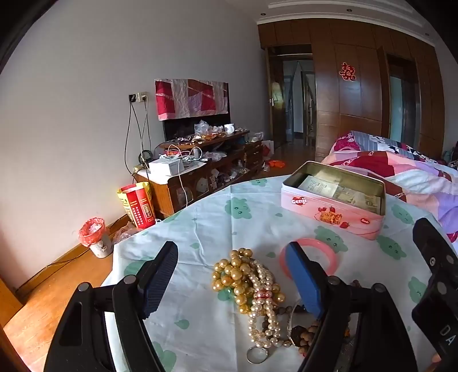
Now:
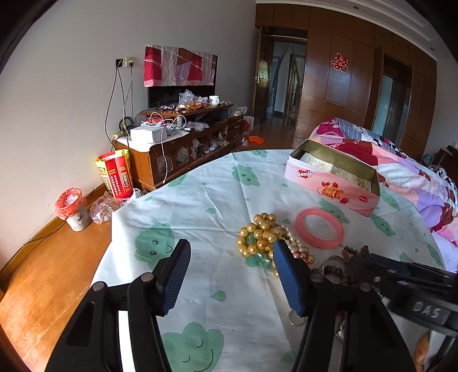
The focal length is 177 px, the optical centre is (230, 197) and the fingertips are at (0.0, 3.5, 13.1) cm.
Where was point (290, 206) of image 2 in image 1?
[279, 238]
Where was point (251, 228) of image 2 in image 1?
[223, 264]
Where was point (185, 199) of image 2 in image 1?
[174, 235]
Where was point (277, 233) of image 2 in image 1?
[244, 270]
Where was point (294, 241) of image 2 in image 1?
[264, 278]
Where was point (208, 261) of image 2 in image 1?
[181, 292]
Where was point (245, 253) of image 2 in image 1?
[214, 288]
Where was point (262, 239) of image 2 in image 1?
[227, 276]
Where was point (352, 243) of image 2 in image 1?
[346, 275]
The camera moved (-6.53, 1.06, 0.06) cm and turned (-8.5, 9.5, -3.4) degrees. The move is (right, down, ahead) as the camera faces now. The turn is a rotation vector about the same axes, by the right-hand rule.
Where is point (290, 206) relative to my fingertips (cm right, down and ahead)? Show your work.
Same point in image 1: (279, 238)
Lens distortion: small
With the camera's turn undone = (279, 238) rotated by (8.5, -9.5, 3.4) degrees = (246, 212)
Parallax in x = 246 − 290 = -44 px
Pixels from centre = 246 − 230 = 16 px
Depth = (focal length × move right − pixels from centre × move ahead) / parallax = (177 × (-6.53) − 16 × 0.06) / (-44) = (-1155.81 − 0.96) / (-44) = -1156.77 / (-44) = 26.3 cm
Right of the camera ≈ 9.2 cm
Down from the camera ≈ 1.4 cm
From the fingertips = (right, down, depth) − fingertips = (9.2, 1.4, 26.3) − (0.0, 3.5, 13.1) = (9.2, -2.1, 13.2) cm
Between the fingers? no
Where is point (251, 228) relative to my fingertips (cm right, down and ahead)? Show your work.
Same point in image 1: (223, 264)
Lens distortion: small
With the camera's turn undone = (223, 264) rotated by (8.5, -9.5, 3.4) degrees = (191, 235)
Parallax in x = 191 − 251 = -60 px
Pixels from centre = 191 − 230 = -39 px
Depth = (focal length × move right − pixels from centre × move ahead) / parallax = (177 × (-6.53) − (-39) × 0.06) / (-60) = (-1155.81 − (-2.34)) / (-60) = -1153.47 / (-60) = 19.2 cm
Right of the camera = (x − centre x) × depth / focal length = (251 − 230) × 19.2 / 177 = 2.3 cm
Down from the camera = (y − centre y) × depth / focal length = (228 − 197) × 19.2 / 177 = 3.4 cm
From the fingertips = (right, down, depth) − fingertips = (2.3, 3.4, 19.2) − (0.0, 3.5, 13.1) = (2.3, -0.1, 6.1) cm
Between the fingers? no
